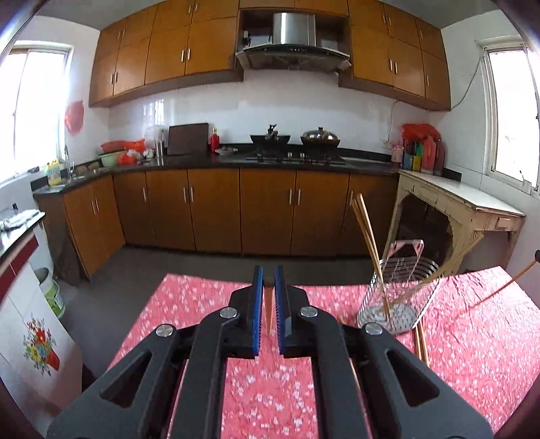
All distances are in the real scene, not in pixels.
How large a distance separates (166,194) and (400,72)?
215.4 centimetres

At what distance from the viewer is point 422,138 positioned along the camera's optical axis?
1.448 meters

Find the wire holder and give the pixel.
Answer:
(402, 287)

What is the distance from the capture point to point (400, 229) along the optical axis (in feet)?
4.188

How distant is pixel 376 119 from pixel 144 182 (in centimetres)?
213.6

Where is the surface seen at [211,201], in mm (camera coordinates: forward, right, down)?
(1442, -415, -127)

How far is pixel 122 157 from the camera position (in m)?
1.559

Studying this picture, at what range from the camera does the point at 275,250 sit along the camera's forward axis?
5.234ft

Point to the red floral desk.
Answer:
(479, 338)

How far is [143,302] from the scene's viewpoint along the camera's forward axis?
104.4 centimetres

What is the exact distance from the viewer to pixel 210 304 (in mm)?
387

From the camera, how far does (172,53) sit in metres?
1.157

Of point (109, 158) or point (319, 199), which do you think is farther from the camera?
point (109, 158)

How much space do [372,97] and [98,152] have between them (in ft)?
9.533

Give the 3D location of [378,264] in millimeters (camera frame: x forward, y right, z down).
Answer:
(283, 166, 69)

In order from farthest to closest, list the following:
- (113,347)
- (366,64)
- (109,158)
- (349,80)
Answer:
1. (109,158)
2. (349,80)
3. (366,64)
4. (113,347)

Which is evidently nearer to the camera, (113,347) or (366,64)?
(113,347)

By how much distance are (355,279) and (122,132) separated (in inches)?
106.37

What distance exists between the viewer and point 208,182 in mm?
1384
